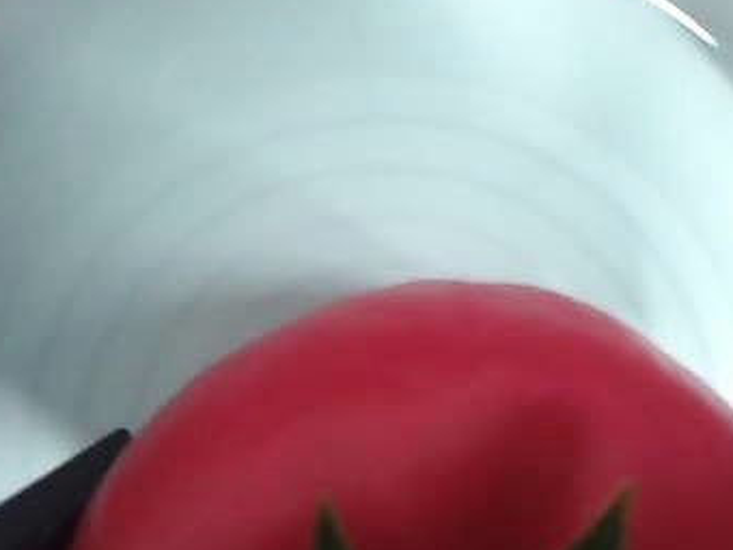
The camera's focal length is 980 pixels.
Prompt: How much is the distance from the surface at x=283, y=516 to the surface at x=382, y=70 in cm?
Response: about 7.2 centimeters

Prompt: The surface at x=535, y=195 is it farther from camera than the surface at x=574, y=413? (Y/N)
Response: Y

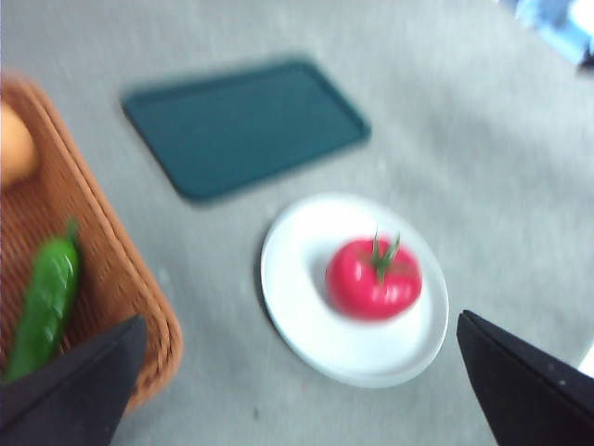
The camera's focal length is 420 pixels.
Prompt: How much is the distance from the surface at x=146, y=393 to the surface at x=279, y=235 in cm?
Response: about 19.5 centimeters

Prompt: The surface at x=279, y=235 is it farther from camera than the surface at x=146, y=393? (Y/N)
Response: Y

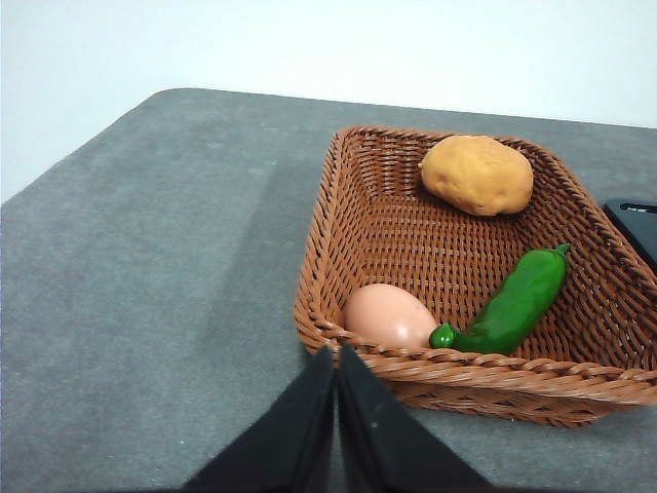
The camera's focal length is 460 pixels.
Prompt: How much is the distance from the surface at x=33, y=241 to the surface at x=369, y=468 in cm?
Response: about 37.3 centimeters

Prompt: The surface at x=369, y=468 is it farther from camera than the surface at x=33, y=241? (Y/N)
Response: N

